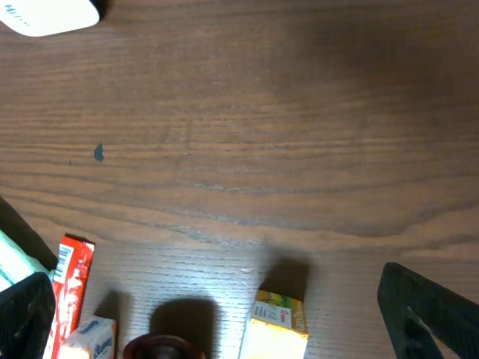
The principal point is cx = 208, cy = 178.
**Assuming camera axes x forward, y left, z up, what's the position vector of the red snack packet with respect to the gripper fingertips, in metres?**
(0.204, 0.123, -0.031)

**How is the package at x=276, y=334 positioned relative to the gripper's fingertips? Answer with x, y, z in metres, where the camera axes are x forward, y left, z up.**
(0.114, -0.044, -0.066)

